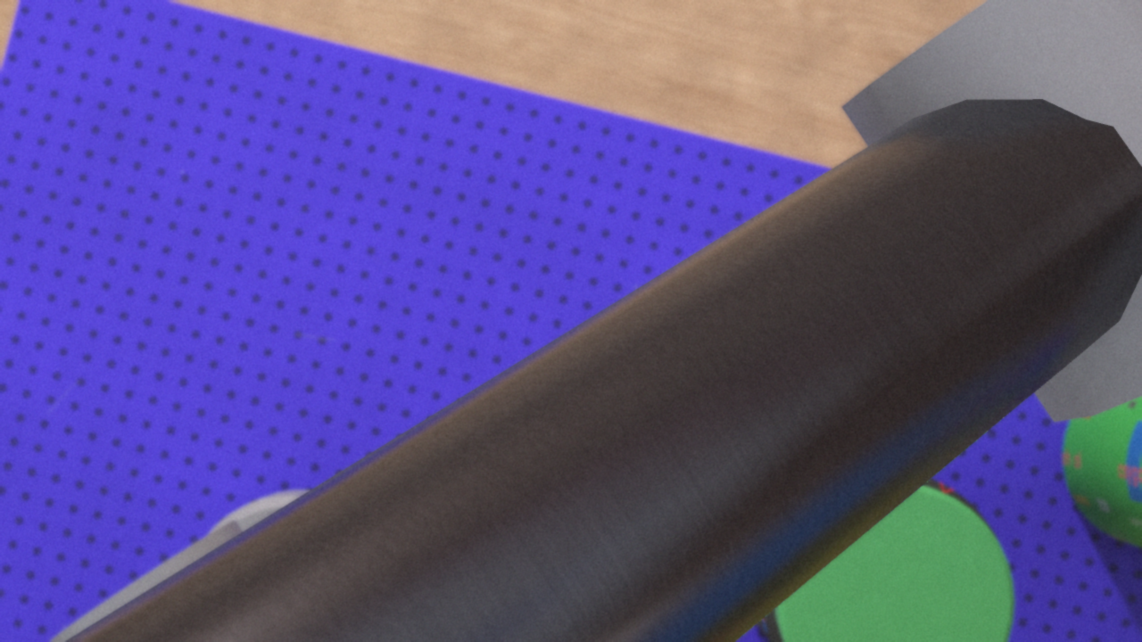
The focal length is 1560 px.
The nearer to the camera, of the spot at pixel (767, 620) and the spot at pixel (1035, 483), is the spot at pixel (767, 620).
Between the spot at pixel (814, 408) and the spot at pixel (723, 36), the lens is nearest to the spot at pixel (814, 408).
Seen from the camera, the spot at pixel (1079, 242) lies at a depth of 24.7 centimetres.
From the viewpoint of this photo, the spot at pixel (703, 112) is 160.3 centimetres away.
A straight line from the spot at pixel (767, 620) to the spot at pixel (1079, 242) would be 33.5 centimetres long.
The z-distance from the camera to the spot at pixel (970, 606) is 54.1 centimetres.
